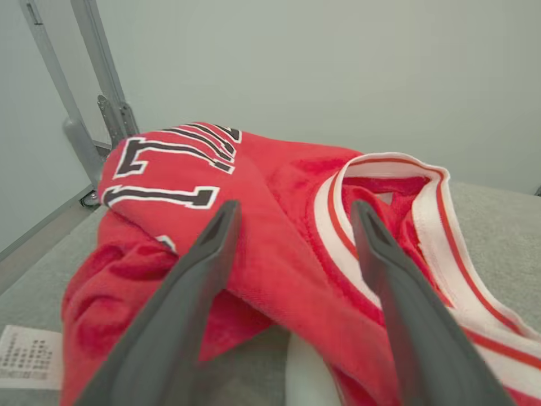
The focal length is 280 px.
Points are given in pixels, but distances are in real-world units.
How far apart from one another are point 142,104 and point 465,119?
63.7 centimetres

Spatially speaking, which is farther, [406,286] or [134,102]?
[134,102]

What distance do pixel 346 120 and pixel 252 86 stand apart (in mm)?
190

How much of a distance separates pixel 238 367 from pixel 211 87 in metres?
0.510

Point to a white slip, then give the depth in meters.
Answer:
(25,356), 0.117 meters

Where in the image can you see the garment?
(276, 225)

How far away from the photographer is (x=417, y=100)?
0.456m

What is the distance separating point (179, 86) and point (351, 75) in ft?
1.085

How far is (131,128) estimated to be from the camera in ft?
2.088

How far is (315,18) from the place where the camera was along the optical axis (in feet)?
1.355

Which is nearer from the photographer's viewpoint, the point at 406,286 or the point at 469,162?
the point at 406,286

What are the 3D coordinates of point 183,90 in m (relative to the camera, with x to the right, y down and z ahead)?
(-0.172, -0.224, 0.546)

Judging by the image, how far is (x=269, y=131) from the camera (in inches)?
22.22

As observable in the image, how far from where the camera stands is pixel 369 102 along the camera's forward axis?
0.479 meters

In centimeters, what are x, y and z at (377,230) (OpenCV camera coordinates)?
(3.6, 0.9, 9.1)

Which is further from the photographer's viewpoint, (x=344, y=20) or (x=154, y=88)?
(x=154, y=88)

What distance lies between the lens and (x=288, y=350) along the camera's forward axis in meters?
0.135

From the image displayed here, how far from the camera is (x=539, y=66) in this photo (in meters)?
0.378

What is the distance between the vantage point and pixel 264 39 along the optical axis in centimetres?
45.1
